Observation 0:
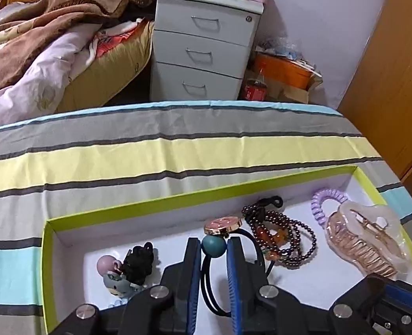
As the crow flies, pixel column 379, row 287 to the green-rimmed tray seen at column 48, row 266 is 19.4 cm.
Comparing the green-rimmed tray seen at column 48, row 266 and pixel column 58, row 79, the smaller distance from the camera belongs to the green-rimmed tray seen at column 48, row 266.
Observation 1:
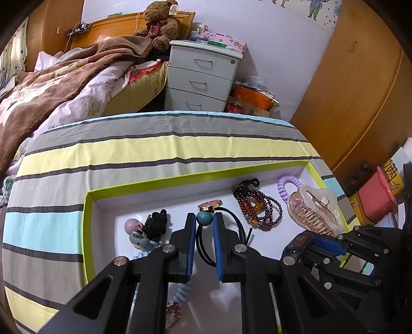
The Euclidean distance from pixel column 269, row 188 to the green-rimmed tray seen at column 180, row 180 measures 11.6 cm.
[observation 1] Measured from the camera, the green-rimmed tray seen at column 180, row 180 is 13.5 cm away.
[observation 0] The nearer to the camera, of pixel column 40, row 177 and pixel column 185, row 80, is pixel column 40, row 177.
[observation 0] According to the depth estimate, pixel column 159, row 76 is 95.7 cm from the camera.
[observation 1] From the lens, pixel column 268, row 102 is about 99.5 cm away.
